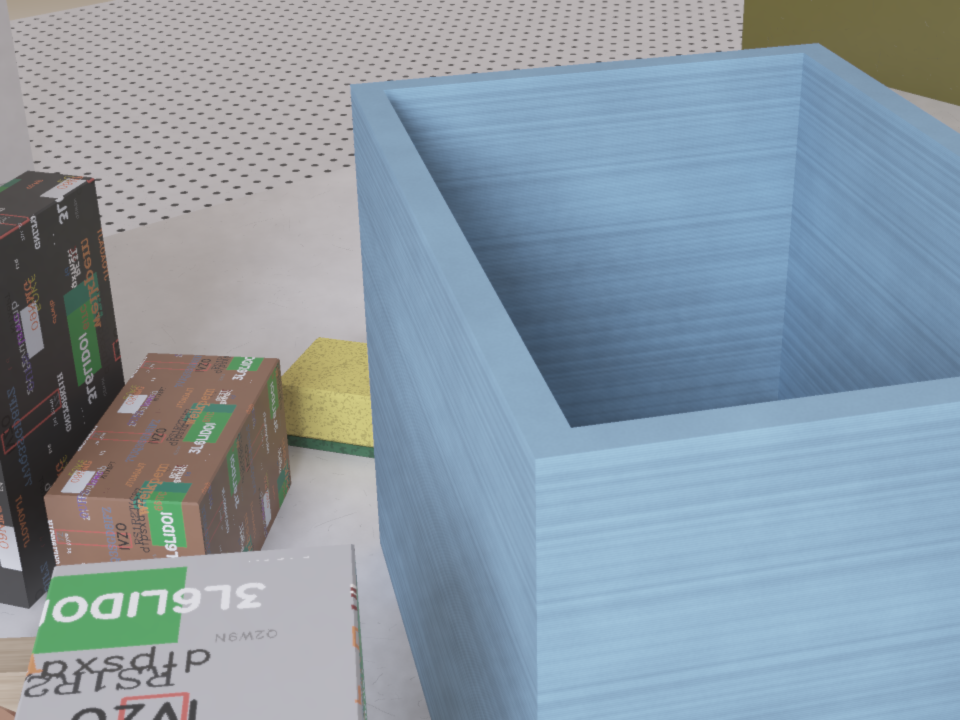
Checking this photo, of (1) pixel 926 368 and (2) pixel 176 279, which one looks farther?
(2) pixel 176 279

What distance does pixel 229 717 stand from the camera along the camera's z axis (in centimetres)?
31.0

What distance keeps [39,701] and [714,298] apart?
421 mm

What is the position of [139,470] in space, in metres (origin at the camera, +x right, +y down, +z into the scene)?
(-0.142, 0.046, 0.634)

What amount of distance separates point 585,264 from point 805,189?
0.099m

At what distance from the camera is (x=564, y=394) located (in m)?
0.681

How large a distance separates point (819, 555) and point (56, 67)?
444.8 centimetres

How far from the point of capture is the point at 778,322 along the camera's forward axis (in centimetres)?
68.8

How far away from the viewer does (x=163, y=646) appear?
0.331m

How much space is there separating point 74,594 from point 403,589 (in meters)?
0.298

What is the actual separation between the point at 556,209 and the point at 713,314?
9.3 centimetres

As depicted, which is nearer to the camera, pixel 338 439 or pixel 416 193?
pixel 416 193

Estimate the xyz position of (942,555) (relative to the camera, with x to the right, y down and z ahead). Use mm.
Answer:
(118, 50, 386)

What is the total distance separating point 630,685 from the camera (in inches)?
15.08

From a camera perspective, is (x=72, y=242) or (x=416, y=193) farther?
(x=72, y=242)

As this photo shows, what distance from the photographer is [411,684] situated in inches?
24.30

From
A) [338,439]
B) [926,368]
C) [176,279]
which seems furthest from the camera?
[176,279]

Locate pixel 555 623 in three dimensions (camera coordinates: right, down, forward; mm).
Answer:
(18, 64, 369)

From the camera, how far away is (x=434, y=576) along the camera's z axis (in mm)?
538

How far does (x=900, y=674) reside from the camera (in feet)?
1.318

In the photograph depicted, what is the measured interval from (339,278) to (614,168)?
0.373 metres

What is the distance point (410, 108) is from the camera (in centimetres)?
60.6

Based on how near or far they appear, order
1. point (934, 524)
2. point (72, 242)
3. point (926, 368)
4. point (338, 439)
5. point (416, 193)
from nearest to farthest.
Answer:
point (934, 524) < point (416, 193) < point (926, 368) < point (72, 242) < point (338, 439)
